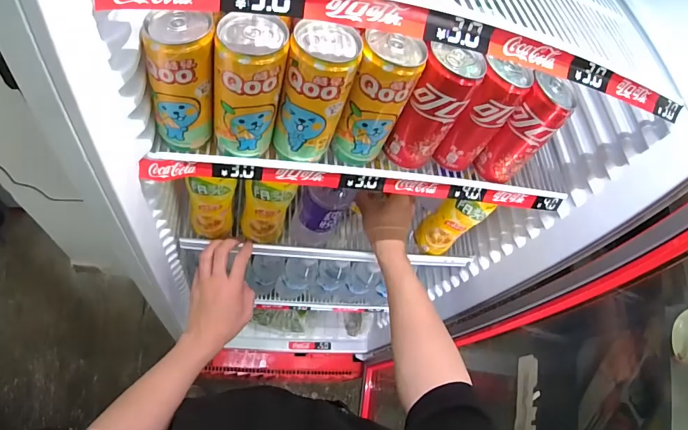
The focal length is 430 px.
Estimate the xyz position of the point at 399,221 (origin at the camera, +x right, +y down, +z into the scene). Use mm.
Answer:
(81, 9, 629)

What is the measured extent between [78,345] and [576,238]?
156.0cm

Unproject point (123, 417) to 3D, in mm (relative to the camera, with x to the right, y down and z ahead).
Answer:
(-237, 235, 401)

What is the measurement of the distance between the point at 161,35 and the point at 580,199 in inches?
19.80

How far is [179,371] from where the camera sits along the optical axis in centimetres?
48.3

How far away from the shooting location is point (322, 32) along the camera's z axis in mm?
311

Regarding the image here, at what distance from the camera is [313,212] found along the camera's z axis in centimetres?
57.0

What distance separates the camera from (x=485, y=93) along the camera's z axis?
369mm

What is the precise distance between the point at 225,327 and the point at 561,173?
50.2cm

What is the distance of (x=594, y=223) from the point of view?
0.485m

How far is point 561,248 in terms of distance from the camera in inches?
21.46

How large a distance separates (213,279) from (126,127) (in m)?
0.302

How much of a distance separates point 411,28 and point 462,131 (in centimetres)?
18.9

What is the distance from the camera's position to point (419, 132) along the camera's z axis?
0.420 meters

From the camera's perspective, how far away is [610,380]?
4.648 ft

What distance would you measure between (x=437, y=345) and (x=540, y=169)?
0.259m

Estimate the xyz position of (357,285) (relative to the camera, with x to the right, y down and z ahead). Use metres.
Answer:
(0.032, 0.150, 0.921)

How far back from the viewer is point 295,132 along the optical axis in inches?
14.61
